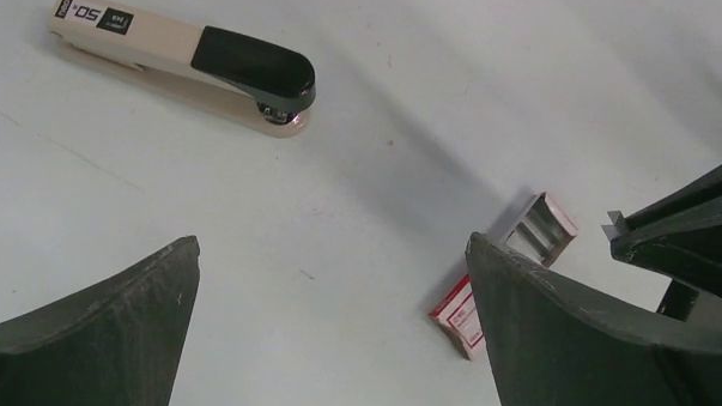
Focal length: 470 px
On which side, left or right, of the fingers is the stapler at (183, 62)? left
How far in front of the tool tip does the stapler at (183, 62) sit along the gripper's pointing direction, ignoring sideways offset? 11.9 centimetres
